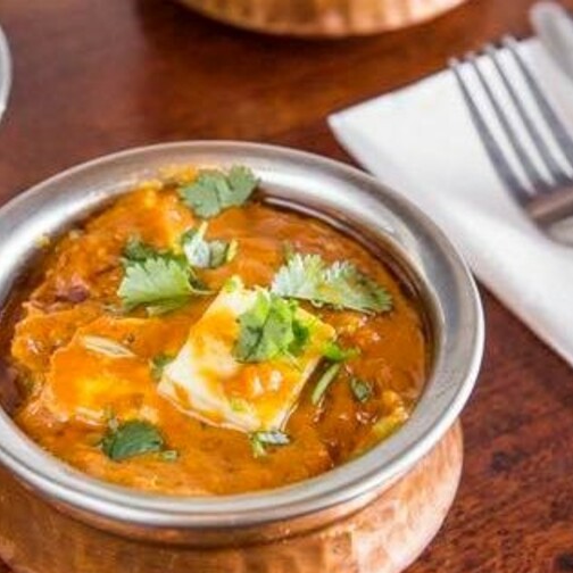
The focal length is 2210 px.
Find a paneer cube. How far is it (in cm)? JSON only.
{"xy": [233, 379], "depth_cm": 49.6}
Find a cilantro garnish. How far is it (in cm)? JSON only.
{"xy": [330, 284], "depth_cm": 52.7}
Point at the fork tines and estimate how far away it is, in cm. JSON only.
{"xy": [517, 122], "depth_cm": 64.4}
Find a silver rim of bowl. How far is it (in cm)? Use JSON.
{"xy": [281, 182], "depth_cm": 56.5}
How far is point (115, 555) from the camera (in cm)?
49.5
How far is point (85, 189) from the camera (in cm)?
56.3
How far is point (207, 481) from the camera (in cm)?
48.6
